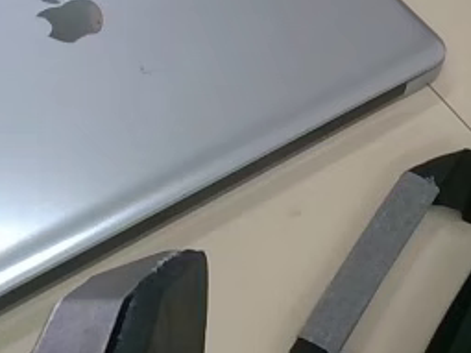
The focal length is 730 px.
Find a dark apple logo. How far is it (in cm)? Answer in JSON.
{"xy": [76, 17], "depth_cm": 35.6}
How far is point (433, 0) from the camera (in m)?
0.421
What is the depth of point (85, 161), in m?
0.311
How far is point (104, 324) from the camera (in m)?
0.073
